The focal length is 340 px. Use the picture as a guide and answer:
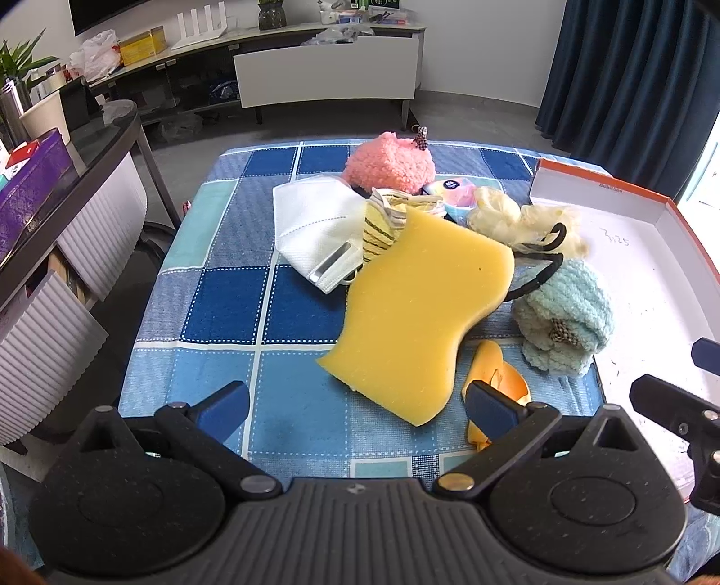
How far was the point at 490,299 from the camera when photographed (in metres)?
0.153

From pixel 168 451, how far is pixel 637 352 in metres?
0.309

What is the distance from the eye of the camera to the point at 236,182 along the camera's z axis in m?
0.327

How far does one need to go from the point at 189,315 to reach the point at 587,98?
1555mm

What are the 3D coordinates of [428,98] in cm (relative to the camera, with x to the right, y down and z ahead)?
(34.0, -101.5, 138.5)

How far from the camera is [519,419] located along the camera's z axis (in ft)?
0.302

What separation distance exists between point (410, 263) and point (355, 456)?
4.27 inches

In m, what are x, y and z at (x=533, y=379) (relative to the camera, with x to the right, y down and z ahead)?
(0.116, 0.048, 0.197)

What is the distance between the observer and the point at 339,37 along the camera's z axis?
2.663ft

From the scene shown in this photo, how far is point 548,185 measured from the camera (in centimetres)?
29.6

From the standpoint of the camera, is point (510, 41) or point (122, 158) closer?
point (122, 158)

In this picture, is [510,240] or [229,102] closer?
[510,240]

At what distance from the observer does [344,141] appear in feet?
1.250

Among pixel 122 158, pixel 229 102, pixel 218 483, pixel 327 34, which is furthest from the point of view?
pixel 229 102

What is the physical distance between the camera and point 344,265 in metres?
0.215

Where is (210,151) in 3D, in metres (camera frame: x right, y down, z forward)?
(-0.575, -0.600, 1.114)

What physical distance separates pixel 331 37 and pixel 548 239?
3.423 feet

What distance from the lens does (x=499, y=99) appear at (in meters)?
1.363

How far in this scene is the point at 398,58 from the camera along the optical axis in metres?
0.847

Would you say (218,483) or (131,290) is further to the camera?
(131,290)

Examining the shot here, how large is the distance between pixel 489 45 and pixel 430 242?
5.278ft

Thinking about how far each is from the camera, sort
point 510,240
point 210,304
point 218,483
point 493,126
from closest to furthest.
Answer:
point 218,483 < point 510,240 < point 210,304 < point 493,126

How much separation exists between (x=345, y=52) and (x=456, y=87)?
78.7 centimetres
